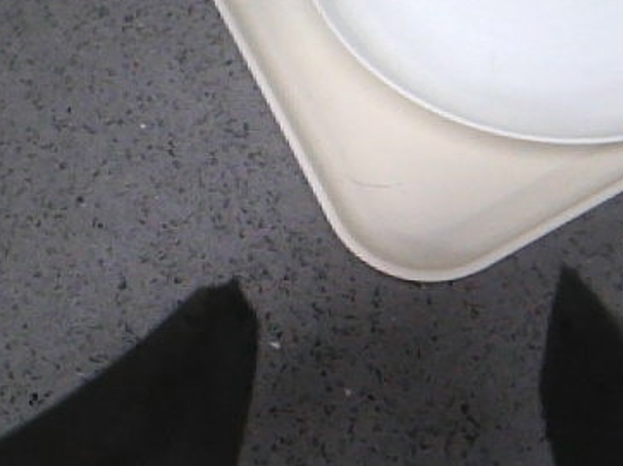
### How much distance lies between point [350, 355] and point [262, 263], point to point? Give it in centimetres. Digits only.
4.0

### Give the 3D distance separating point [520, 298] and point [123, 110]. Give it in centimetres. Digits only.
14.5

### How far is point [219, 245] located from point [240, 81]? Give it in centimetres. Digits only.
5.7

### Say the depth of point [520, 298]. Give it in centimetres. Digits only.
25.1

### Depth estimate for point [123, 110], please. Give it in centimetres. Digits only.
29.0

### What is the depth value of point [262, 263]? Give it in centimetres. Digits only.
26.8

